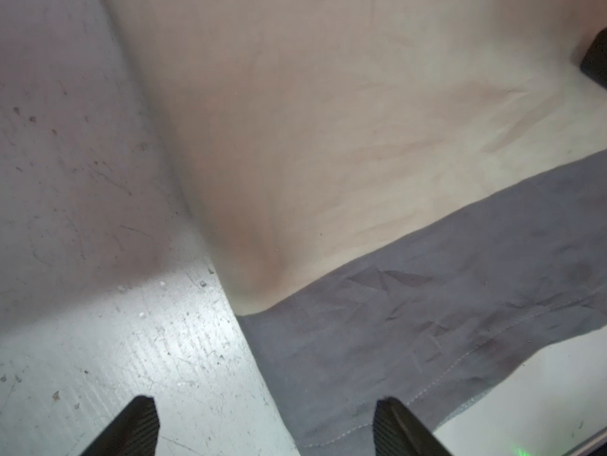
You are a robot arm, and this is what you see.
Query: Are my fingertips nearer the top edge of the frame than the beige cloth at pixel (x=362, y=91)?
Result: no
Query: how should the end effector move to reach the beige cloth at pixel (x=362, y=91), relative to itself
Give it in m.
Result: right: 0.036, up: 0.080, forward: 0.064
